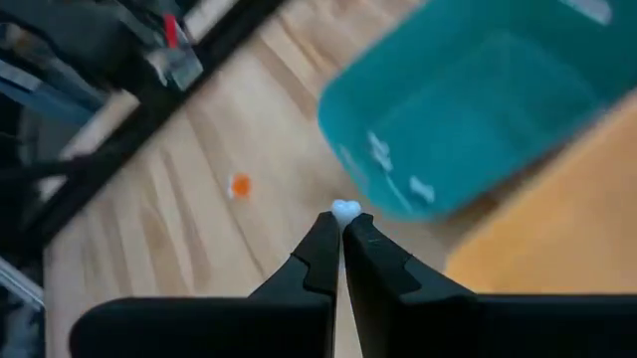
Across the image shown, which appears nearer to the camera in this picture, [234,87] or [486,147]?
[486,147]

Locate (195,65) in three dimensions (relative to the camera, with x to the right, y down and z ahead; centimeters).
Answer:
(-18.6, -17.3, 49.9)

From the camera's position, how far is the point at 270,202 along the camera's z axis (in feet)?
1.211

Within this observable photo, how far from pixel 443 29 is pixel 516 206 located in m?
0.176

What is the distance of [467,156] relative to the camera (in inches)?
11.01

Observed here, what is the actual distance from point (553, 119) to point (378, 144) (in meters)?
0.145

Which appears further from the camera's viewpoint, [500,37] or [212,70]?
[212,70]

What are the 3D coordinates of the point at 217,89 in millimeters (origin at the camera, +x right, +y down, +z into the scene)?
(-149, -133, 488)

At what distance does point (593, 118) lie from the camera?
235mm

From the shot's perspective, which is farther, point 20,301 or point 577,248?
point 20,301

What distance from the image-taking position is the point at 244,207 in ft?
1.265

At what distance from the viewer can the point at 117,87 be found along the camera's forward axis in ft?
1.460

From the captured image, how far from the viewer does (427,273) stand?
66mm

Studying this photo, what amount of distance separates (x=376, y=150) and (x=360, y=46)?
5.68 inches

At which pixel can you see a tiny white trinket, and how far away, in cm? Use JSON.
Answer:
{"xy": [344, 210], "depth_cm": 10.3}

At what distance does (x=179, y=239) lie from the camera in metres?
0.420

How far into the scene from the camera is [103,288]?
1.514 feet

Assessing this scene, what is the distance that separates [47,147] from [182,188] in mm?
3232
